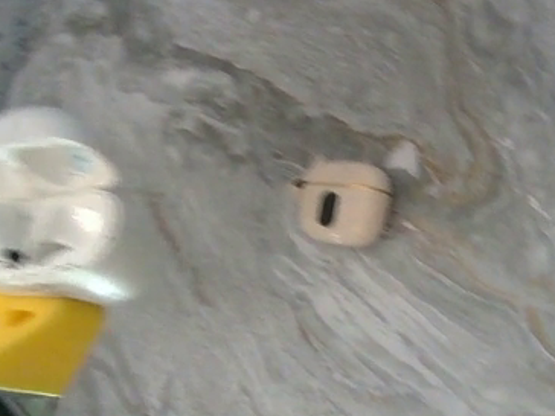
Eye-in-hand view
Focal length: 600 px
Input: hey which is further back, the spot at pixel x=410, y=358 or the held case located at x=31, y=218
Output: the spot at pixel x=410, y=358
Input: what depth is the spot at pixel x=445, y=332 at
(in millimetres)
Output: 280 mm
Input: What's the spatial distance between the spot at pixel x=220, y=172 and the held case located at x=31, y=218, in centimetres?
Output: 27.3 cm
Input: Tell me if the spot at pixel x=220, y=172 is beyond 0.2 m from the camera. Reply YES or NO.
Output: YES
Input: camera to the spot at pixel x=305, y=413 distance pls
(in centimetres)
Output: 32.4 cm
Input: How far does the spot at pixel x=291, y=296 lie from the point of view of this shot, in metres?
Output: 0.351 m
